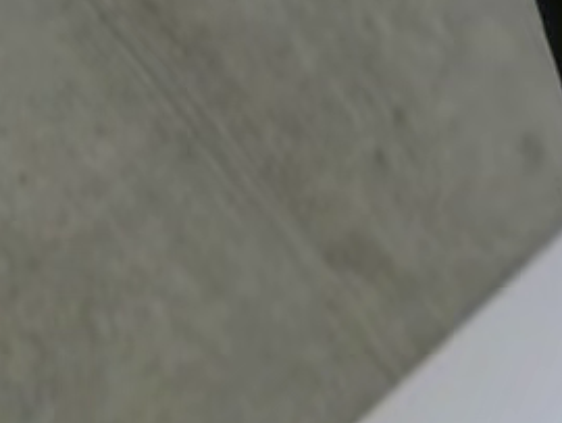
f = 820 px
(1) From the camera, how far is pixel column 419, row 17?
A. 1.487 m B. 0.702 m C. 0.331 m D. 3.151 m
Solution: B
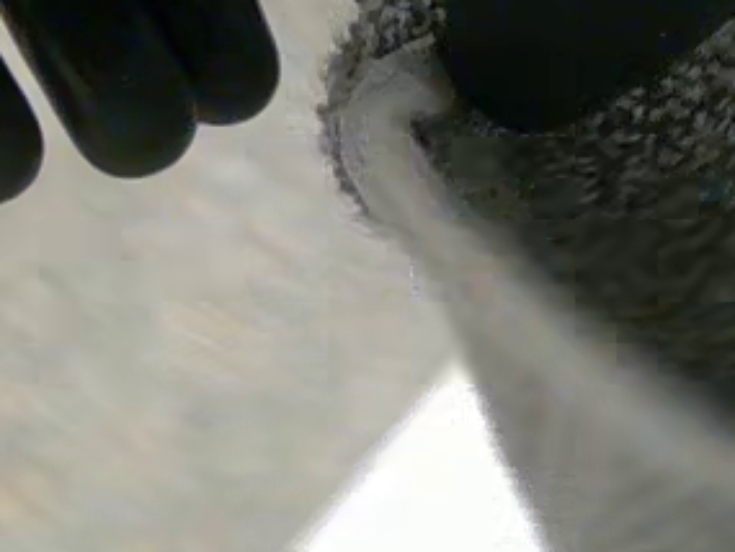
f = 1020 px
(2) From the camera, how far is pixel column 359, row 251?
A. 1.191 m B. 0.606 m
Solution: B
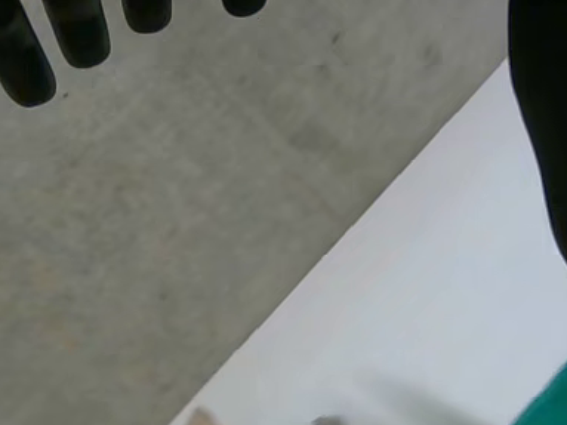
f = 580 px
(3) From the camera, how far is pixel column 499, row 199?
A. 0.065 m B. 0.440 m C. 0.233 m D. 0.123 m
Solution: B
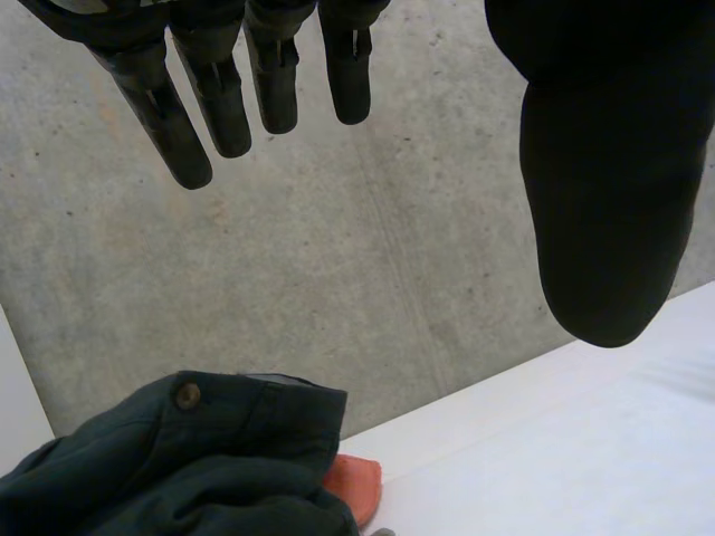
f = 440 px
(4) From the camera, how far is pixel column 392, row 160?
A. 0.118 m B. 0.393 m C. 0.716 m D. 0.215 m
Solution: C
